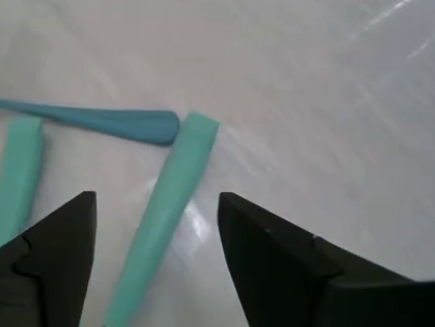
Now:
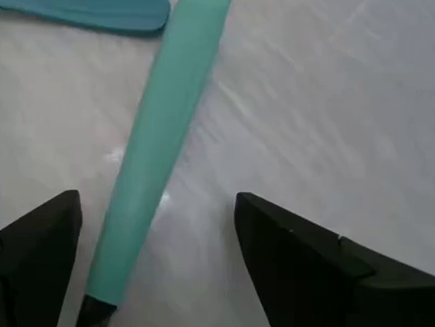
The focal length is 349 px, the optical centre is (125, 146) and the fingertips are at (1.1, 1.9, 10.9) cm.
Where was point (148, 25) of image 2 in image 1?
[162, 138]
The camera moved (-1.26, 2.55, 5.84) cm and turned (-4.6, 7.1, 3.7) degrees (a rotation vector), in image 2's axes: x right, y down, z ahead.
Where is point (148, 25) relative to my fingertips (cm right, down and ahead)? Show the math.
Match in image 1: (162, 138)
Lens distortion: small
Corrected for the turn = (162, 138) rotated by (4.6, -7.1, -3.7) degrees = (117, 109)
Disparity in y = 109 - 25 = 84 px
Pixels from centre = 109 - 146 = -37 px
Depth = (focal length · move down - pixels from centre · move ahead) / disparity = (349 · 2.55 - (-37) · 5.84) / 84 = (889.95 - (-216.08)) / 84 = 1106.03 / 84 = 13.2 cm
Right of the camera = (x - centre x) · depth / focal length = (148 - 125) · 13.2 / 349 = 0.9 cm
Down from the camera = (y - centre y) · depth / focal length = (25 - 146) · 13.2 / 349 = -4.6 cm
Offset = (right, down, depth) - fingertips = (0.9, -4.6, 13.2) - (1.1, 1.9, 10.9) = (-0.2, -6.5, 2.3) cm
Between the fingers? no
